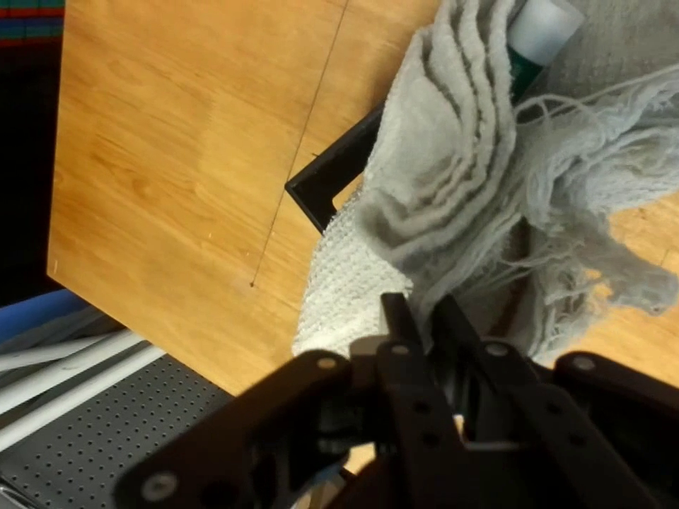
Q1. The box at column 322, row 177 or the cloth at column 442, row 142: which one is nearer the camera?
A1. I'd say the cloth.

